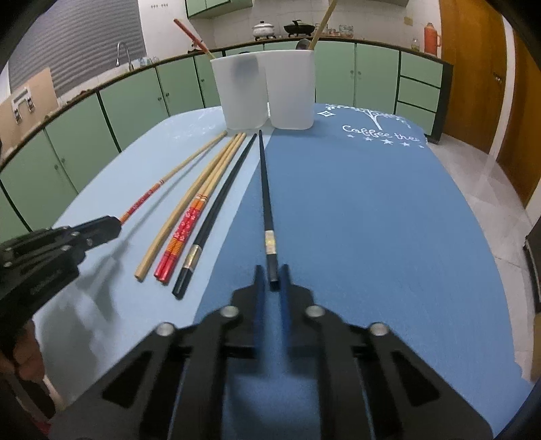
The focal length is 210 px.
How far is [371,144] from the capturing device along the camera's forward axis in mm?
244

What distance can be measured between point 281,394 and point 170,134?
1.368ft

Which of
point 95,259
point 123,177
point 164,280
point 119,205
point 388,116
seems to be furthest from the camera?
point 388,116

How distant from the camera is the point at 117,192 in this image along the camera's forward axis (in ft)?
0.743

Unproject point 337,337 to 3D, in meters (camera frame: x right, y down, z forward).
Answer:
(0.024, 0.042, 0.064)

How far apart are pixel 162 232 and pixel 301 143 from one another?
19.6cm

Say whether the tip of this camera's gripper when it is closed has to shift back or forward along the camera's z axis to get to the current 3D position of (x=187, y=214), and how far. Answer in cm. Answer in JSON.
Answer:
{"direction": "forward", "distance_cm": 4.1}

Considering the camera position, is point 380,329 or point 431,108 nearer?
point 380,329

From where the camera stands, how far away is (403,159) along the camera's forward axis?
0.215m

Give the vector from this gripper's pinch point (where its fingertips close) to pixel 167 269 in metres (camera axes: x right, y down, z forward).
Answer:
(-0.075, -0.002, 0.003)

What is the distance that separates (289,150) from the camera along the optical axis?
0.240 metres

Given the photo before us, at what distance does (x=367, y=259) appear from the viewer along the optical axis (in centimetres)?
13.0

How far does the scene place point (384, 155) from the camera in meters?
0.222

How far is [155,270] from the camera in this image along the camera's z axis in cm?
13.2

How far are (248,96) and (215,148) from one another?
0.094m

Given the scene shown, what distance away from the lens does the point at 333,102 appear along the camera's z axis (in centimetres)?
157.8

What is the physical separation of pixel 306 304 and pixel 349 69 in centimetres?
186.8

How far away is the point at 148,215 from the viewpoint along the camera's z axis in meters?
0.182

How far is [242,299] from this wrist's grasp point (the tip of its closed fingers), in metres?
0.039

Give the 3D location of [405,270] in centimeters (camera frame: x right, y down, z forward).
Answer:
(9.3, 3.4, 11.9)

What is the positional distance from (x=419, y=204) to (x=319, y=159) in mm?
119

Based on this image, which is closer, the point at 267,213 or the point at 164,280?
the point at 164,280

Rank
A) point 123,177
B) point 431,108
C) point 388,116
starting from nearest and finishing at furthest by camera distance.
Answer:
1. point 123,177
2. point 388,116
3. point 431,108

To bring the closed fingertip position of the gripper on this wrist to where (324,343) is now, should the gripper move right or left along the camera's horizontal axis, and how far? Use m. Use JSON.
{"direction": "right", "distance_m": 0.017}

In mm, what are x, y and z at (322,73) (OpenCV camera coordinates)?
(440, -1274, 1423)

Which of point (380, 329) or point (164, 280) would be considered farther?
point (164, 280)

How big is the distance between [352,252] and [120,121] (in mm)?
1596
